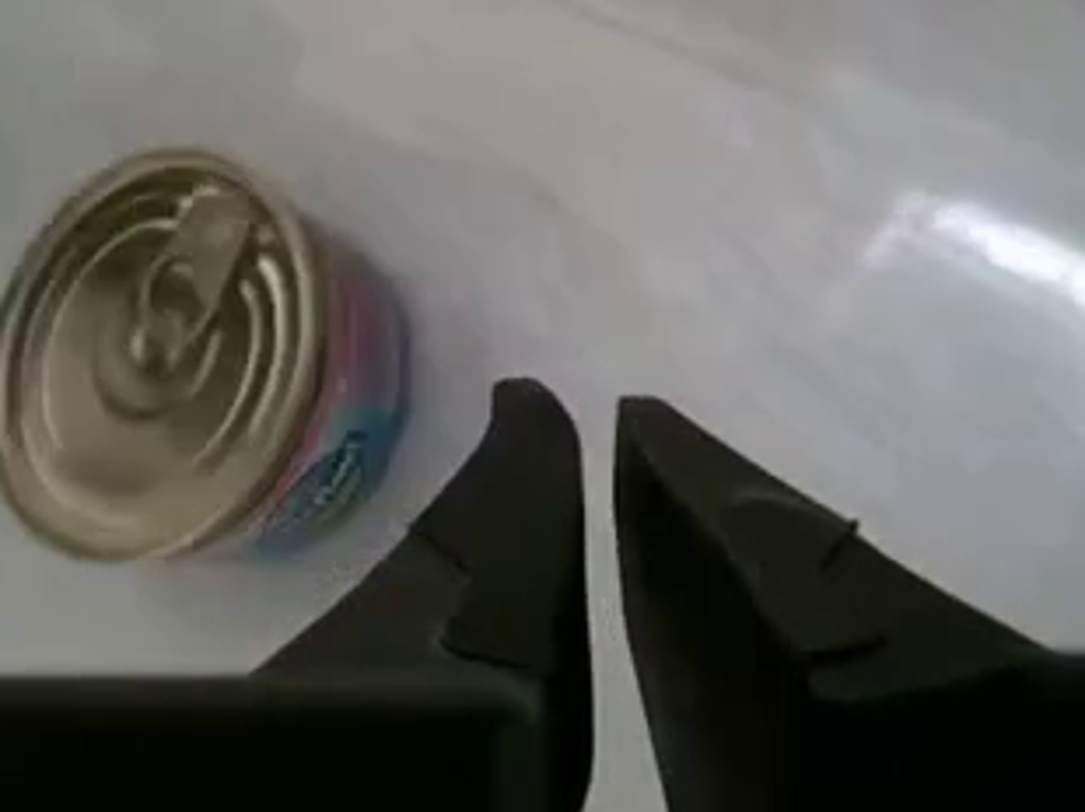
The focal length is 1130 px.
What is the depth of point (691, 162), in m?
0.233
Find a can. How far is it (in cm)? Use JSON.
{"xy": [197, 393], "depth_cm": 22.0}
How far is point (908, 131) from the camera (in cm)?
21.5
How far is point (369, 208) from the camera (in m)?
0.267
